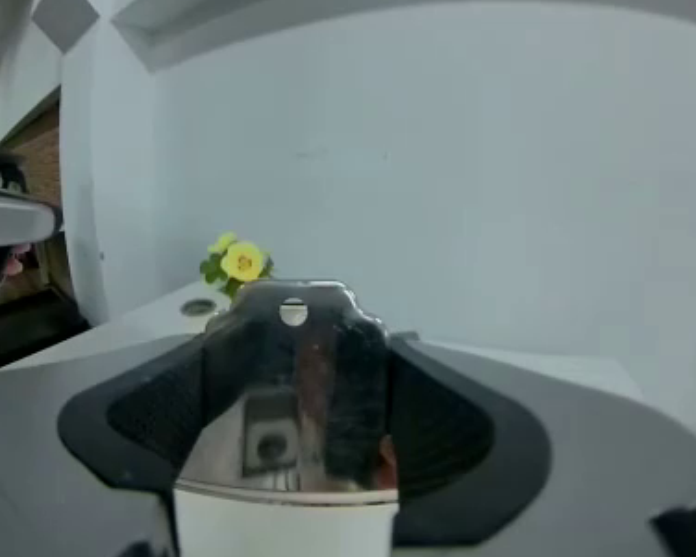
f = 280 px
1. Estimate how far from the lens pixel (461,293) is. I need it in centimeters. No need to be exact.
52
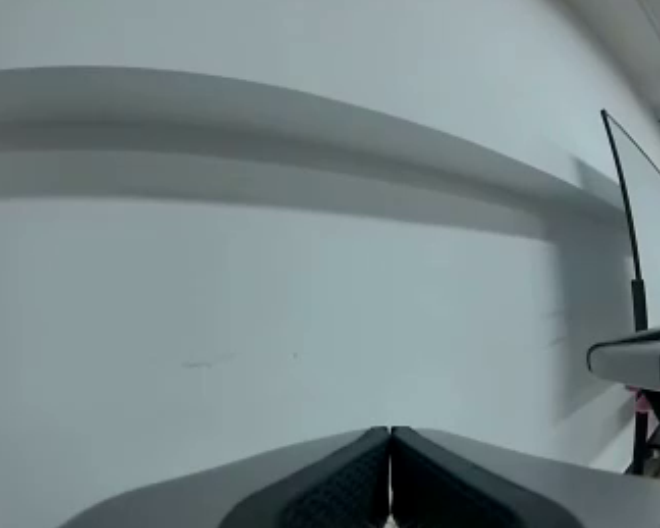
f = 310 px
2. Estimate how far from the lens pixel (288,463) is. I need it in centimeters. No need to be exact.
8
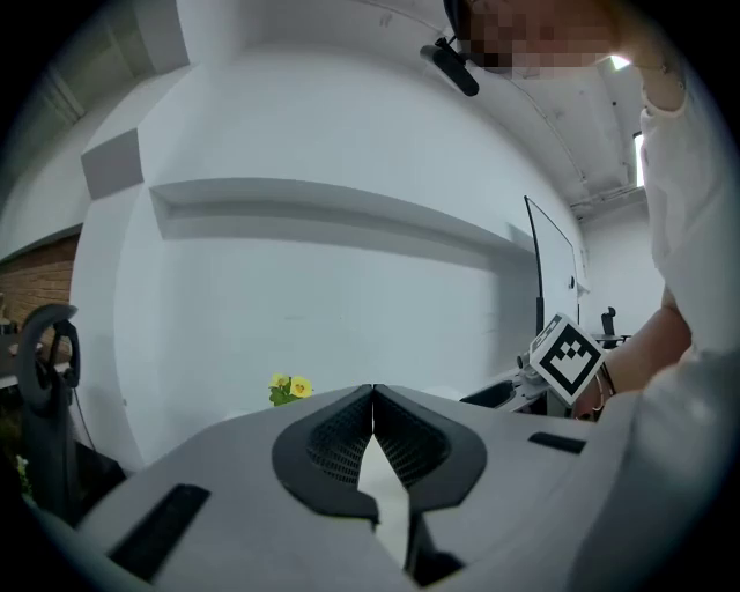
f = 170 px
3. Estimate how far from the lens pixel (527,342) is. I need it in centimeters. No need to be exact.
111
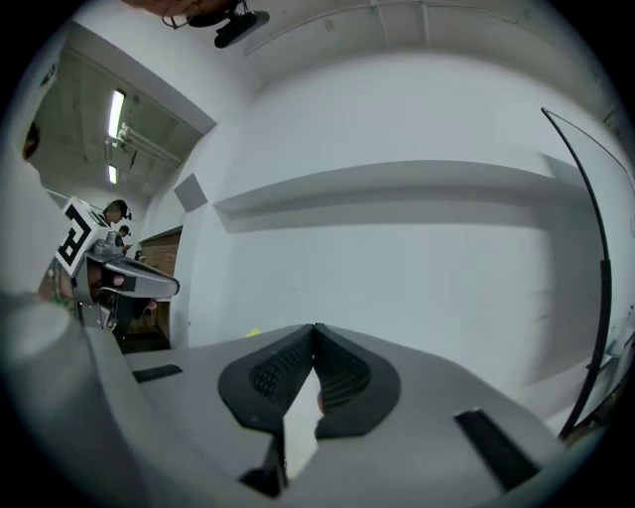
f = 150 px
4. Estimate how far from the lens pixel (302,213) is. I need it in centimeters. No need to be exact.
71
